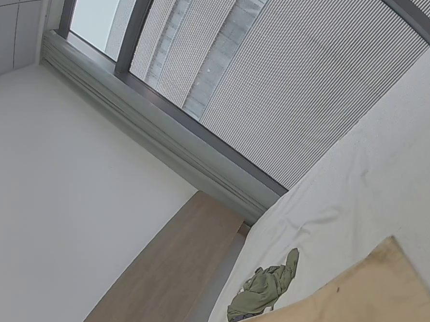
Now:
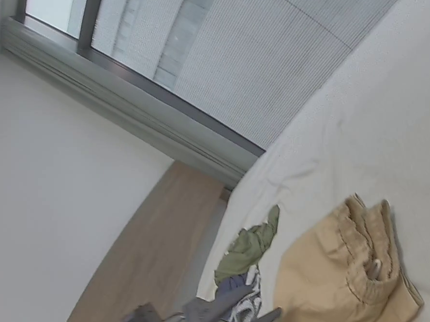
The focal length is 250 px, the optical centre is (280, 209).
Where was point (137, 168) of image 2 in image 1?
[160, 194]
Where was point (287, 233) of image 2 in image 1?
[305, 278]
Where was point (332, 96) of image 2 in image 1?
[356, 143]
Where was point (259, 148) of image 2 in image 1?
[282, 187]
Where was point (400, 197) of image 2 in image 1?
[420, 256]
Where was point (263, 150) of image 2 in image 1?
[286, 189]
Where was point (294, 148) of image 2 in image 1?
[316, 190]
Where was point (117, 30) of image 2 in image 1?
[153, 56]
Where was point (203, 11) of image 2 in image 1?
[237, 49]
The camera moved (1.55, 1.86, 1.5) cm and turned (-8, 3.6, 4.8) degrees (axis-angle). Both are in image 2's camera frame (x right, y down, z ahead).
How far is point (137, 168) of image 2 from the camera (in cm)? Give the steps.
Match in image 1: (160, 194)
Lens distortion: too large to triangulate
Depth by eye ≈ 148.6 cm
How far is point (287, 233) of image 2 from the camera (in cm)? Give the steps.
Match in image 1: (305, 278)
Lens distortion: small
Corrected for the turn = (305, 278) rotated by (8, -3.6, -4.8) degrees = (293, 240)
Disparity in y = 240 - 233 = 7 px, too small to triangulate
Depth by eye ≈ 61.0 cm
